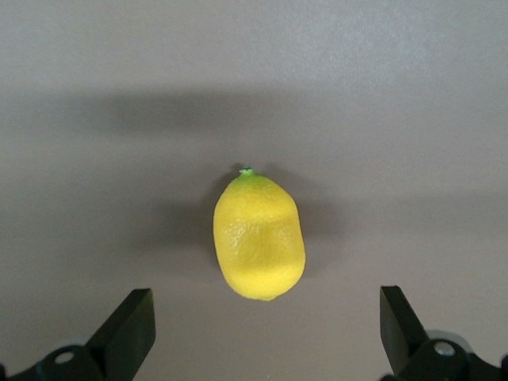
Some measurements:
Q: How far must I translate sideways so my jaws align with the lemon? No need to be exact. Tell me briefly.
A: 10 millimetres left, approximately.
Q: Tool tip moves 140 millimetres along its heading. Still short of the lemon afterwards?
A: nope
